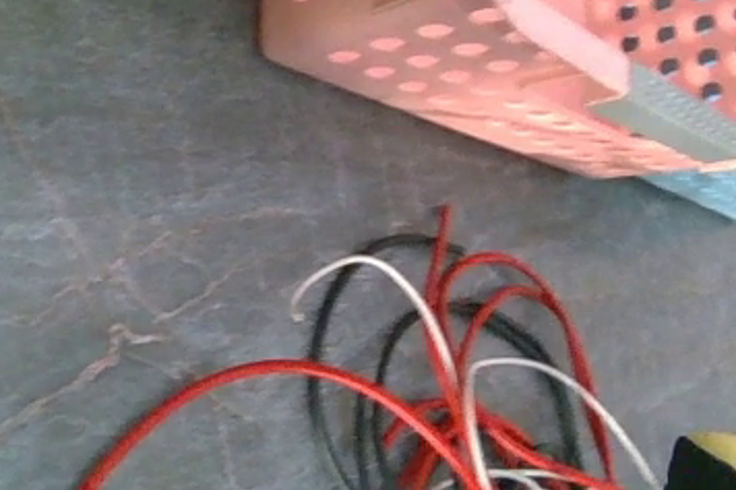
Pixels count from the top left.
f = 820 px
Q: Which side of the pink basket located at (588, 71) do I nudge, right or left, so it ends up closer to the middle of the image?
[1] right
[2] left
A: 1
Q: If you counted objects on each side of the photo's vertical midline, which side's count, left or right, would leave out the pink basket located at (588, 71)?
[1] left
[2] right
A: 1
